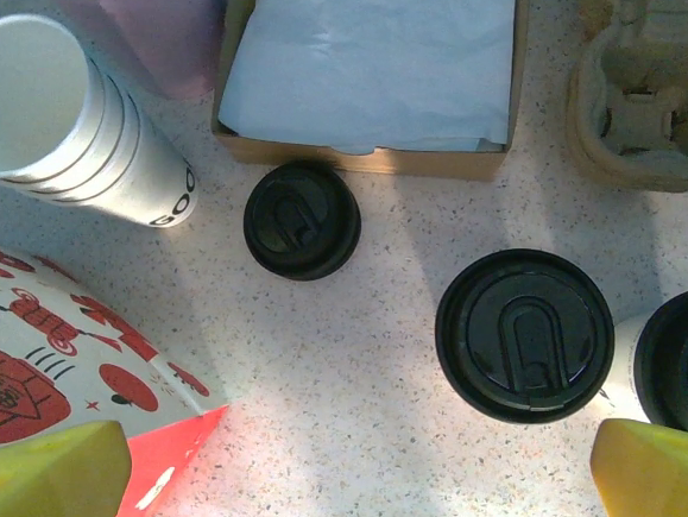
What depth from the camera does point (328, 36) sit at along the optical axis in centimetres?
36.6

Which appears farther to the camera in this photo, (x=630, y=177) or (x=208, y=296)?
(x=208, y=296)

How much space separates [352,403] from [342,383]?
16mm

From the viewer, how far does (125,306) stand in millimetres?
381

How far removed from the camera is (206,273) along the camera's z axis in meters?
0.38

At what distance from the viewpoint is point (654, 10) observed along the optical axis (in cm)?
29.4

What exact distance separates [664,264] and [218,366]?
345mm

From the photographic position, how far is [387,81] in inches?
13.97

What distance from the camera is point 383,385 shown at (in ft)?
1.13

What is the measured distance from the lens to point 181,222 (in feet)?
1.27

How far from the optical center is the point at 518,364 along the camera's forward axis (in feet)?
0.72

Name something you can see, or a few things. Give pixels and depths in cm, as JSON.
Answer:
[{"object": "takeout coffee", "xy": [523, 335], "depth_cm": 22.1}, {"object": "cardboard cup carrier", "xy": [654, 90], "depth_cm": 30.8}]

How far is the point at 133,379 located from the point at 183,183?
15.7 centimetres

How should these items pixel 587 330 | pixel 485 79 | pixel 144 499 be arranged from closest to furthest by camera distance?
pixel 587 330, pixel 144 499, pixel 485 79

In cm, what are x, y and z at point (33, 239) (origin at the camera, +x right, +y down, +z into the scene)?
(-26.8, -1.6, 40.3)

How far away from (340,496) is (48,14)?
498mm

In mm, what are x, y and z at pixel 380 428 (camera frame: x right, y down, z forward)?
(27, 125, 339)

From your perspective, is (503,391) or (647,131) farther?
(647,131)
